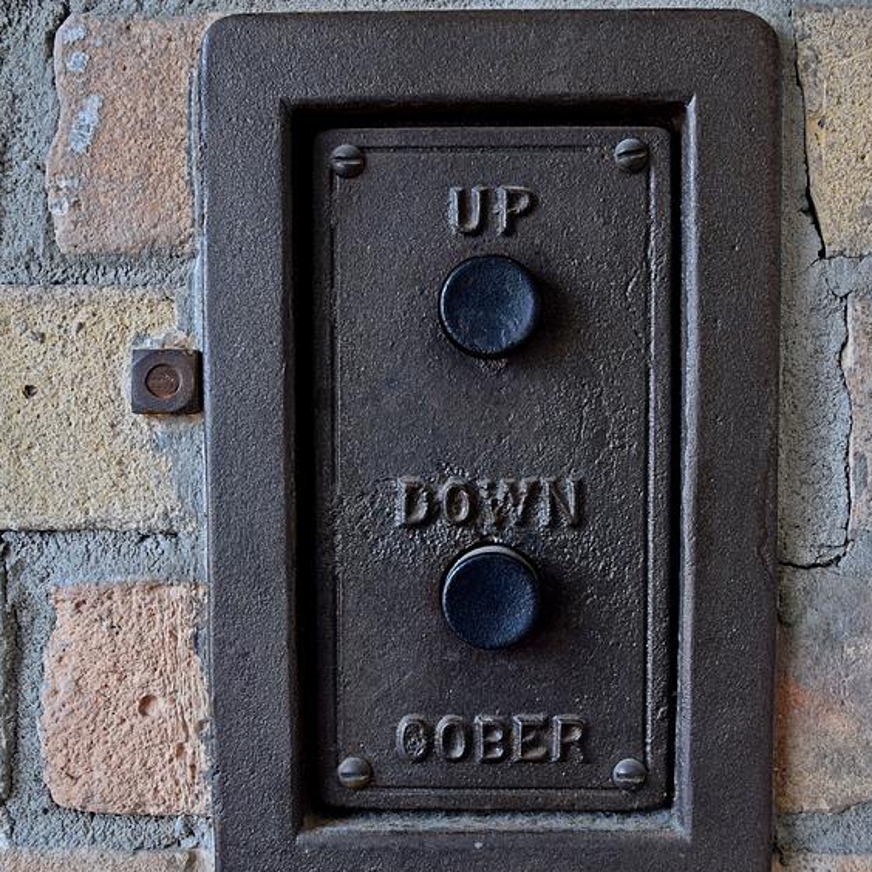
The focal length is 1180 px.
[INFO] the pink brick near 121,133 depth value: 30.6 centimeters
